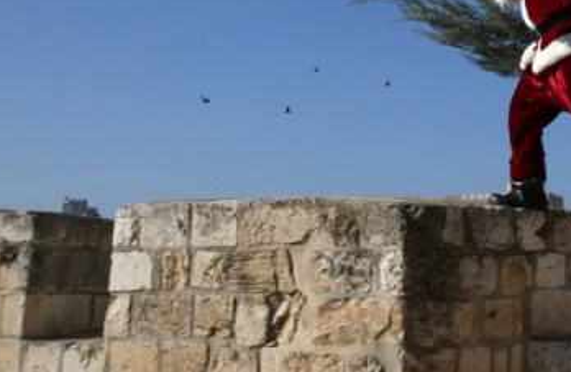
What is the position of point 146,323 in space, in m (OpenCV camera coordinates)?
(-0.63, 0.63, 3.85)

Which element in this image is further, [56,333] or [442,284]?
[56,333]

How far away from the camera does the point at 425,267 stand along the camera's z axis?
3.32m

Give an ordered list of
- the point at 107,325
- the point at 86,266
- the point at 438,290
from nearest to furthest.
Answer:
the point at 438,290, the point at 107,325, the point at 86,266

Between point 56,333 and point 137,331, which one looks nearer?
point 137,331

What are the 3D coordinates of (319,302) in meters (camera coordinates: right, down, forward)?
(0.15, 0.49, 3.45)

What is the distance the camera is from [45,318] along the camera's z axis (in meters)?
4.51

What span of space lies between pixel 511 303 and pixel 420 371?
2.07 feet

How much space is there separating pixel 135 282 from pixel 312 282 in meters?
0.92

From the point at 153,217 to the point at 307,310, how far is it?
921 millimetres

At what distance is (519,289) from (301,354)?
106 centimetres

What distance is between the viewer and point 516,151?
381cm

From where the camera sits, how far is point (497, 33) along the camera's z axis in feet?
27.0

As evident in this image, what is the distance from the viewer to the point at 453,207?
3426mm

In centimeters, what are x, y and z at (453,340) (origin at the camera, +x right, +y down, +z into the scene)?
(71, 65, 337)

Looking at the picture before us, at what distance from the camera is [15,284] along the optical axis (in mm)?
4453

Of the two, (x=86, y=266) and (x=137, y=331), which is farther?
(x=86, y=266)

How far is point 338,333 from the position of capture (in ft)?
11.1

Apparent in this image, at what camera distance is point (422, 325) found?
3295 mm

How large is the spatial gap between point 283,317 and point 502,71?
18.0 ft

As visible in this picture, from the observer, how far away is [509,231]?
3.61 m

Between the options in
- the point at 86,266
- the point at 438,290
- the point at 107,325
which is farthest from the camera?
the point at 86,266

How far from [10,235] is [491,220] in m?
2.55
